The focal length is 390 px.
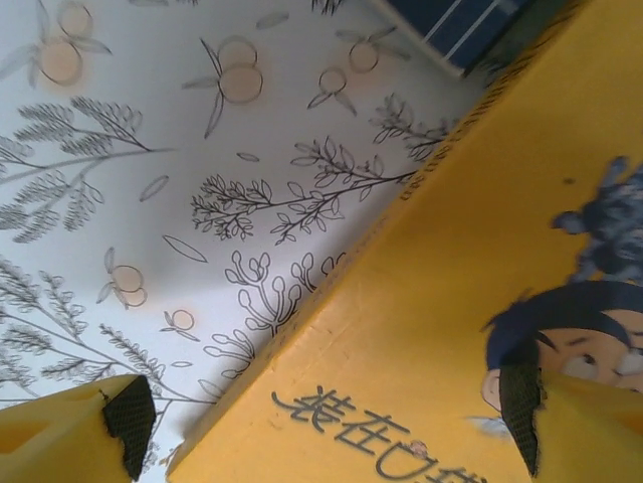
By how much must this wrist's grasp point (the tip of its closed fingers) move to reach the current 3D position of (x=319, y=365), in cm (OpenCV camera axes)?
(-0.2, -0.4, 0.7)

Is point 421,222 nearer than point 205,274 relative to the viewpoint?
Yes

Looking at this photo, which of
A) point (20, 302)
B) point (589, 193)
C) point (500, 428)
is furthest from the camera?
point (20, 302)

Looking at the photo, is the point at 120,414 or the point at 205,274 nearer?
the point at 120,414

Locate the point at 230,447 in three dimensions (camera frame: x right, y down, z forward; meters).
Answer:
(-0.027, 0.059, 0.113)

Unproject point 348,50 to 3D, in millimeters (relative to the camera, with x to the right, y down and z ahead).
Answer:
(6, -45, 92)

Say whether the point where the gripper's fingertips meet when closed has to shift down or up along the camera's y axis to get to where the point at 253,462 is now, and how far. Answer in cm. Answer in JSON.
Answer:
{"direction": "down", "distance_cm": 2.9}

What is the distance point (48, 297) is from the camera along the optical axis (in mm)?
121

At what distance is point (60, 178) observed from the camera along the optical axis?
0.358ft

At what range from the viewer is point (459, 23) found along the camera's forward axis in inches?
2.92

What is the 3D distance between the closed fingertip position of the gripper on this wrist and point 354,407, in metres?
0.01

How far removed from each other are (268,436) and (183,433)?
41 mm

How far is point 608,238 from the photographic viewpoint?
83 mm

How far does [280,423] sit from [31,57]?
116mm

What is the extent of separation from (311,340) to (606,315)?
0.225 ft

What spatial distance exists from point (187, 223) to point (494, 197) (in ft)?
0.26

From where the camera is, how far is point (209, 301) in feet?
0.38

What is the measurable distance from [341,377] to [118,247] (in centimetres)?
7.4

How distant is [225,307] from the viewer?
116 millimetres

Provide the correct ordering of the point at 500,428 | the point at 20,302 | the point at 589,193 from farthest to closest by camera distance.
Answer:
the point at 20,302 → the point at 500,428 → the point at 589,193

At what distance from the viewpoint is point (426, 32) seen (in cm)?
7.6

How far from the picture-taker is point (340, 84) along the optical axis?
0.308ft

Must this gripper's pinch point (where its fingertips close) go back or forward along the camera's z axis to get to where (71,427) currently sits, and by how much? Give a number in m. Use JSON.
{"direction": "back", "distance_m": 0.027}

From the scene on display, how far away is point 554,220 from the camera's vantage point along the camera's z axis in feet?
0.27

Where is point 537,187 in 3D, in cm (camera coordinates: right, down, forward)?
(4.4, -1.1, 8.1)

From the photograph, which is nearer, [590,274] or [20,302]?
[590,274]

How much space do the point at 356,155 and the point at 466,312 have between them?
0.152ft
